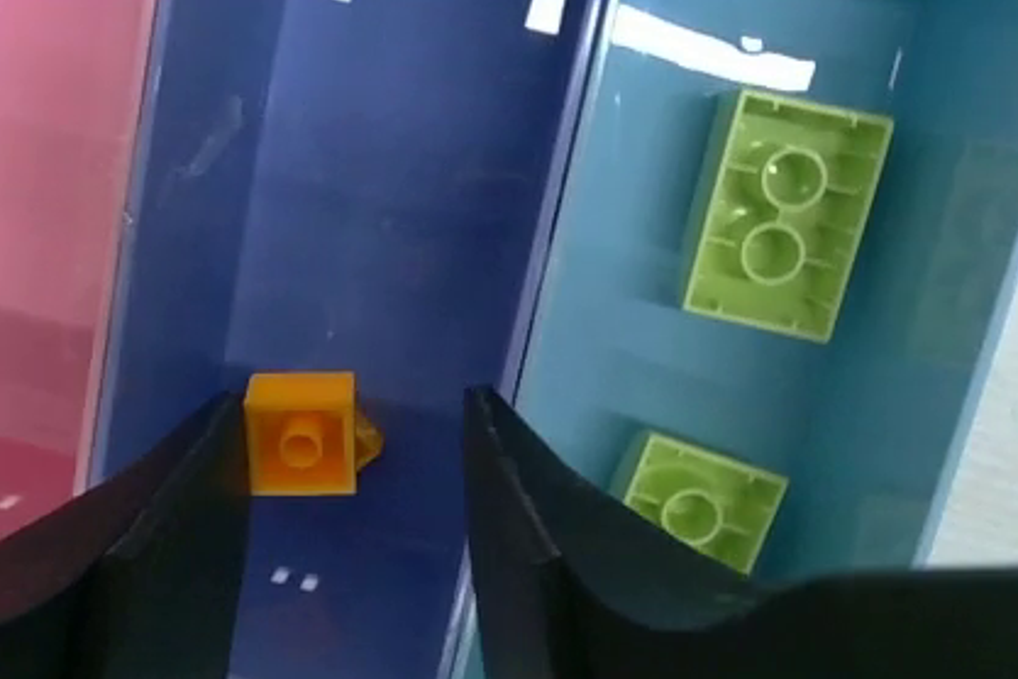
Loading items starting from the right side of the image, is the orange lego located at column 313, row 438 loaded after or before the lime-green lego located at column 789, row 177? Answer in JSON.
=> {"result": "after"}
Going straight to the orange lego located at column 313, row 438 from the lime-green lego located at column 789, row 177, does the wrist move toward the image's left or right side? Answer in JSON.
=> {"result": "left"}
